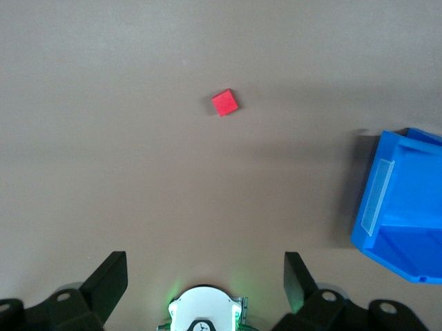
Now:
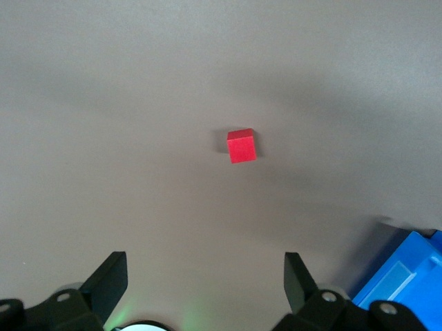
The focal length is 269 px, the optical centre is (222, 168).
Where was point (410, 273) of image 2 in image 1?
[390, 162]
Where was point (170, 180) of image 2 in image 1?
[182, 149]
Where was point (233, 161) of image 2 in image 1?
[221, 115]
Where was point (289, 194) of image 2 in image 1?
[276, 132]
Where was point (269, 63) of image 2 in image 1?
[226, 35]
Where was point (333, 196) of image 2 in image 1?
[311, 123]
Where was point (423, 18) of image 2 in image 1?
out of view
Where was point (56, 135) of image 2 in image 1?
[91, 139]
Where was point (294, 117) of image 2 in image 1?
[258, 69]
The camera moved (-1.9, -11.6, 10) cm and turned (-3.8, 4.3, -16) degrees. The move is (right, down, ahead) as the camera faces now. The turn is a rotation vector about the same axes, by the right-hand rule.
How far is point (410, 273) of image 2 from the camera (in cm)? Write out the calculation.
Match in image 1: (390, 162)
Lens distortion: small
Without the rotation = (390, 162) rotated by (3.8, -4.3, 16) degrees = (361, 187)
Parallax in y = 187 - 273 = -86 px
Pixels from centre = 187 - 168 = 19 px
Depth = (focal length · move down - pixels from centre · move ahead) / parallax = (269 · (-11.6) - 19 · 10) / (-86) = (-3120.4 - 190) / (-86) = -3310.4 / (-86) = 38.5 cm
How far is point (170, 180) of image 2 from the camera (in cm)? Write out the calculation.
Match in image 1: (182, 149)
Lens distortion: small
Without the rotation = (182, 149) rotated by (3.8, -4.3, 16) degrees = (170, 117)
Parallax in y = 117 - 180 = -63 px
Pixels from centre = 117 - 168 = -51 px
Depth = (focal length · move down - pixels from centre · move ahead) / parallax = (269 · (-11.6) - (-51) · 10) / (-63) = (-3120.4 - (-510)) / (-63) = -2610.4 / (-63) = 41.4 cm
